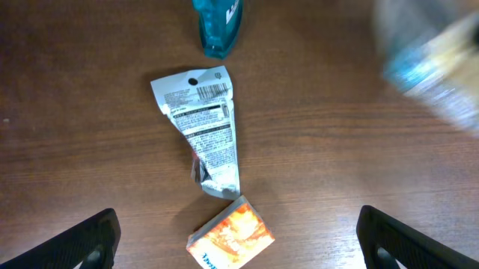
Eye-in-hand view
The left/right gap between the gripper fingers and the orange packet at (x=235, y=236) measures 0.4 centimetres to the left.
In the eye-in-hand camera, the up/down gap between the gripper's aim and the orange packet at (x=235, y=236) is 11.9 centimetres down.
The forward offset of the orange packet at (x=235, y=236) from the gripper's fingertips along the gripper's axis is 9.6 centimetres.
